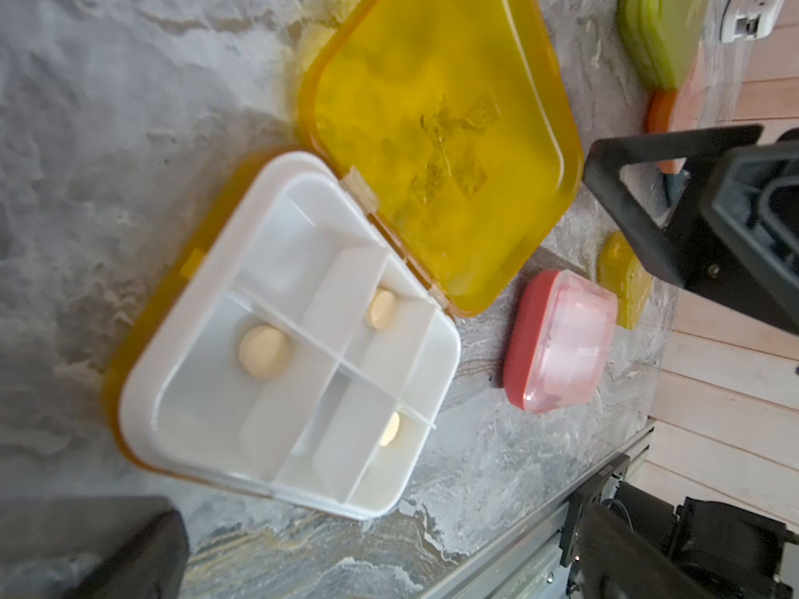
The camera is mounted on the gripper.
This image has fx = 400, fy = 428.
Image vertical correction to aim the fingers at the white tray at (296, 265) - up
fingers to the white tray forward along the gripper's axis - 3.0 cm
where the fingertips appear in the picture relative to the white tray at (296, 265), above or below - below
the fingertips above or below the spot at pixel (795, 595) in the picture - above
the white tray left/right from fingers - 2.1 cm to the left
